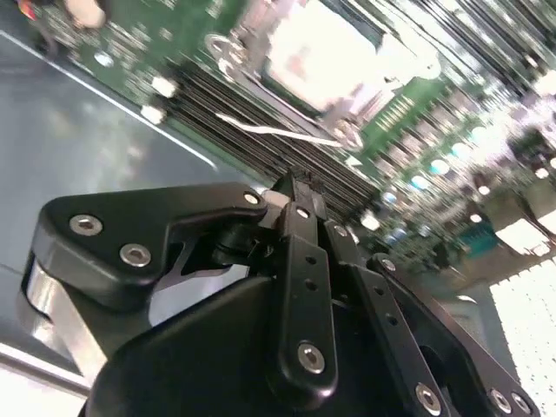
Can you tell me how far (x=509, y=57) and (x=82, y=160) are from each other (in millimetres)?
251

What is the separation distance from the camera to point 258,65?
7.01 inches

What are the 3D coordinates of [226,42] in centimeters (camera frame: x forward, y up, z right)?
(17.8, 8.5, -2.6)

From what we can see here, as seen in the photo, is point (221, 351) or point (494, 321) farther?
point (494, 321)

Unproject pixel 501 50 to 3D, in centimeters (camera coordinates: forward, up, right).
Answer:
(15.6, 7.2, 10.3)

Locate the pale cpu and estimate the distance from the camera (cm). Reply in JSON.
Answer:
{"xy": [321, 52], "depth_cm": 16.7}

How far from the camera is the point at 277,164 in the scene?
0.732ft

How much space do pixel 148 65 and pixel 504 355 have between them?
9.97 inches

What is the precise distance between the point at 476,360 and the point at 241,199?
7.7cm

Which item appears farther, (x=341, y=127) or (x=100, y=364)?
(x=341, y=127)

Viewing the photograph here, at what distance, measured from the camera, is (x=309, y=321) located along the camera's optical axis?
0.230 ft

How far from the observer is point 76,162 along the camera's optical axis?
0.767 feet

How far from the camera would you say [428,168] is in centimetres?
20.6

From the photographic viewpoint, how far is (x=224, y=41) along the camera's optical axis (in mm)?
178

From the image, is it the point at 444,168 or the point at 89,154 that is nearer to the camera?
the point at 444,168

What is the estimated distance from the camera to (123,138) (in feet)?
0.690

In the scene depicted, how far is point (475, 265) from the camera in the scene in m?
0.225

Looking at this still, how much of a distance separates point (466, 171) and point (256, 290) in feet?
0.567
